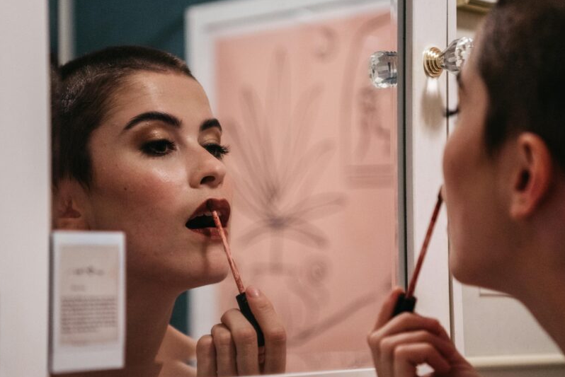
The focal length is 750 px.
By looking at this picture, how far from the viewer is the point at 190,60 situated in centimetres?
88

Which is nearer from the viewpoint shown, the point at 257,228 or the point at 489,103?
the point at 489,103

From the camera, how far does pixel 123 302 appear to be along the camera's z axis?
2.44 feet

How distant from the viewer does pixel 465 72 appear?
0.80 metres

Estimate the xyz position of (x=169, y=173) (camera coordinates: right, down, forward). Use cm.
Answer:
(-12, -2, 82)

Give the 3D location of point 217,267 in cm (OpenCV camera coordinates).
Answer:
(-7, 9, 86)

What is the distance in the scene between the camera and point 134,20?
822 mm

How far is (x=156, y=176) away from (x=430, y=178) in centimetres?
41

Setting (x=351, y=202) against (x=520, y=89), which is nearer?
(x=520, y=89)

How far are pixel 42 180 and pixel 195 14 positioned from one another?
0.94ft

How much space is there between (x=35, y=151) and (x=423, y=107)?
55cm

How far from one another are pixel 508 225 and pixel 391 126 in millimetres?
335

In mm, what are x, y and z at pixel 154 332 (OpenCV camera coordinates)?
(-136, 154, 795)

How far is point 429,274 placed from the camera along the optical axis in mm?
1032

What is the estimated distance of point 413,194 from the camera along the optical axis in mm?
1024

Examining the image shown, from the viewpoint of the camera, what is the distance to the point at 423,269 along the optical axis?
3.36 ft

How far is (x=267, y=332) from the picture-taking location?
895 millimetres

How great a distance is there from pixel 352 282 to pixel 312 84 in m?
0.30

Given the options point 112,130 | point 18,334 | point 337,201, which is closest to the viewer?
point 18,334

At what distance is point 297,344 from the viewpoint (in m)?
0.94

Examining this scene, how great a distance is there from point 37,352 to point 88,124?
0.24 meters

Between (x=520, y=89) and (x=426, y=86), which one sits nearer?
(x=520, y=89)

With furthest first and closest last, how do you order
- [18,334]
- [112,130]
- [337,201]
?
[337,201] → [112,130] → [18,334]
